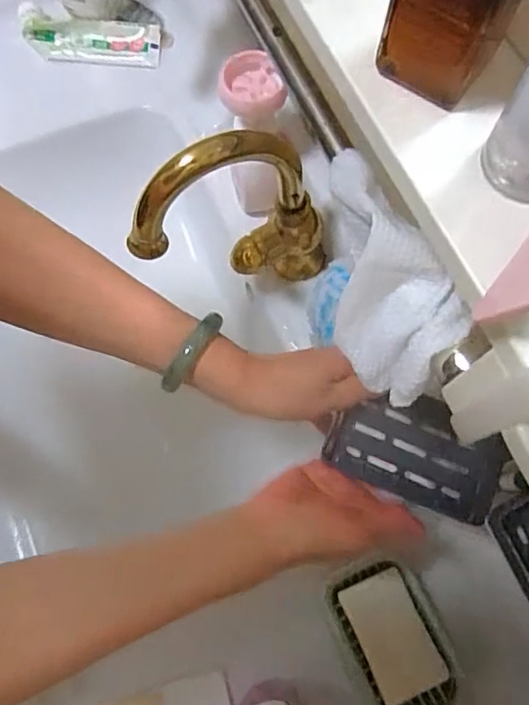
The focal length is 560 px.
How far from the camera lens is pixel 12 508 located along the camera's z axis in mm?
542

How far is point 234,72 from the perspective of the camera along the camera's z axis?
51.5 cm

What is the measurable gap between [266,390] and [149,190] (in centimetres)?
18.7

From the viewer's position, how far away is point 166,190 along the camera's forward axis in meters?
0.440

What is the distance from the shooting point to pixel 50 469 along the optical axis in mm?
571

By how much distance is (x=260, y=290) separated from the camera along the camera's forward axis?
0.629 metres

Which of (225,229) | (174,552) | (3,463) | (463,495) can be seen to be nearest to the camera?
(174,552)

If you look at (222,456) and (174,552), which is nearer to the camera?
(174,552)

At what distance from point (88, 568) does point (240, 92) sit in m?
0.421

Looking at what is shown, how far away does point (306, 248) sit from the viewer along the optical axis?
0.568 metres

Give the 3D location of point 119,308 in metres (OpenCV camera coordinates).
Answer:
(-0.095, -0.029, 0.365)

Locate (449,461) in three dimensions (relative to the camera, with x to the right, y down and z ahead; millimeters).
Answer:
(144, 85, 433)

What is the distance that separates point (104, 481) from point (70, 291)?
28.2 centimetres

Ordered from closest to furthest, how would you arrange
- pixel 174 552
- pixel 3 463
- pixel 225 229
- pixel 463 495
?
pixel 174 552, pixel 463 495, pixel 3 463, pixel 225 229

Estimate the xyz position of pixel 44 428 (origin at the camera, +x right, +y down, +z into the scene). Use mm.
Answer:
(-233, 81, 587)

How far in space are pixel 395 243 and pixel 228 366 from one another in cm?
15.3

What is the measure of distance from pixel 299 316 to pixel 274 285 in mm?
44

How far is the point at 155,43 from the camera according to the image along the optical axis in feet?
2.336

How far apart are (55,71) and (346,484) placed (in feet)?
2.167

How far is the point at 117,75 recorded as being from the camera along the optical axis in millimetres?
732

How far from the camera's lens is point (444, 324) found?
0.982ft

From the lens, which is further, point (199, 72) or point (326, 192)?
point (199, 72)

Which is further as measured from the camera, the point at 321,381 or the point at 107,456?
the point at 107,456
